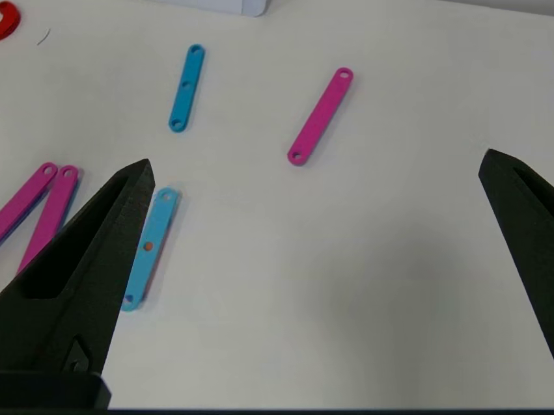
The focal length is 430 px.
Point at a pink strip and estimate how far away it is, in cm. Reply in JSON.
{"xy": [329, 103], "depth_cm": 44.1}
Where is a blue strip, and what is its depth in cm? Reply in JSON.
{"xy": [155, 230], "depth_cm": 39.3}
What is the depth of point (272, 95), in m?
0.47
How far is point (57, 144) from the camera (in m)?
0.45
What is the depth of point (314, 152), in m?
0.43
